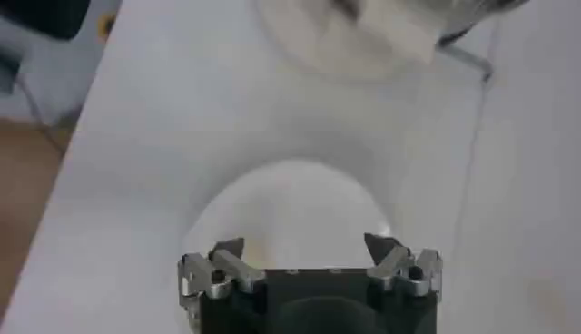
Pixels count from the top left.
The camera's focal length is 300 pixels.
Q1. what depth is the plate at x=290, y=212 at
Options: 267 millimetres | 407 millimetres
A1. 407 millimetres

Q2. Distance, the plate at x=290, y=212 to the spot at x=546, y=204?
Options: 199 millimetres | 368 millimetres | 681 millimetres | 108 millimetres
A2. 368 millimetres

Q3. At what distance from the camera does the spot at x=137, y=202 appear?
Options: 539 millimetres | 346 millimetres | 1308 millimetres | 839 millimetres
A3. 346 millimetres

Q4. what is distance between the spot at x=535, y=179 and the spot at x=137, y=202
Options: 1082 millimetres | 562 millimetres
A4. 562 millimetres

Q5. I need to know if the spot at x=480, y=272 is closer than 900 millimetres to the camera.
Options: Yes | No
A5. Yes

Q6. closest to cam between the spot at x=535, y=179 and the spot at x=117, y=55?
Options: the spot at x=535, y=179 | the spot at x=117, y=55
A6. the spot at x=117, y=55

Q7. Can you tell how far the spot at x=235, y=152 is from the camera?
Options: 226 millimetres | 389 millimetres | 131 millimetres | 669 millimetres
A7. 389 millimetres

